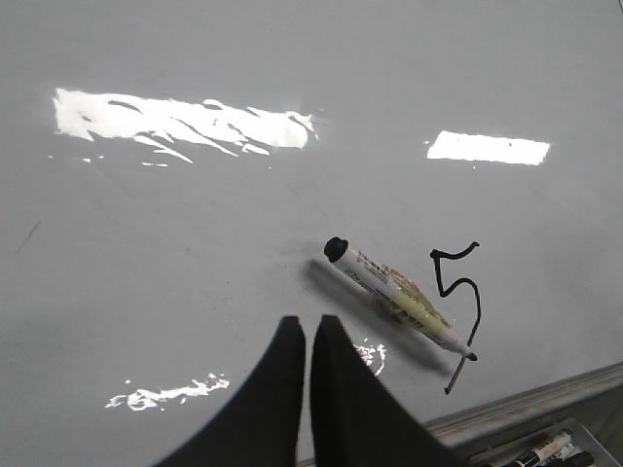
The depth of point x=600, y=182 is forty-eight centimetres.
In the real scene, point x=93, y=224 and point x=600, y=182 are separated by forty-seven centimetres, point to point.
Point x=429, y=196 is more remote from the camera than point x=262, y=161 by seven centimetres.
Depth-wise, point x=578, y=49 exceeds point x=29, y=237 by thirty-one centimetres.
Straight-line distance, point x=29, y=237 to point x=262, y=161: thirteen centimetres.
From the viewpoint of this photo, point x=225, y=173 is twenty-seven centimetres away.
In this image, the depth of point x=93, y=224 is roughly twenty-three centimetres.
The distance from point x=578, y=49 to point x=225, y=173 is forty-four centimetres.
